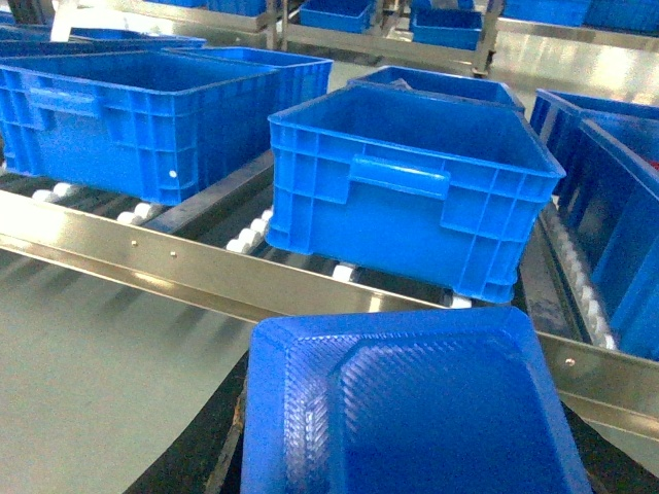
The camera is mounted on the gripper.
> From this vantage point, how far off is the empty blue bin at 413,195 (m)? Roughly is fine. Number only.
0.45
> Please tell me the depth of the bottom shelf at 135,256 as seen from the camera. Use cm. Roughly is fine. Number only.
53
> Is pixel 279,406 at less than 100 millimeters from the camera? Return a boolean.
true
